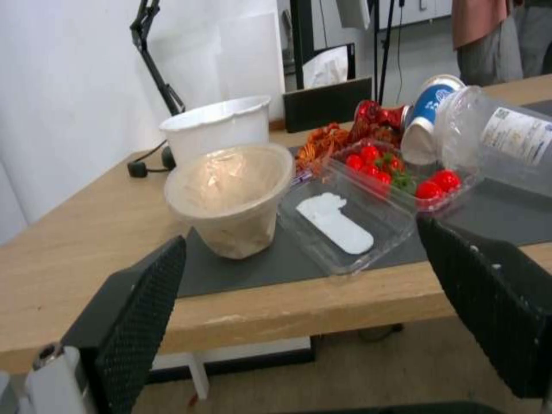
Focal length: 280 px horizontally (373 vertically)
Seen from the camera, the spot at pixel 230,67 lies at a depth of 74.9cm.
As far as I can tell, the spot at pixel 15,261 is 39.8cm from the camera.
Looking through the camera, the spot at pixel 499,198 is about 31.2cm away.
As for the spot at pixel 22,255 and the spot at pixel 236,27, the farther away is the spot at pixel 236,27.
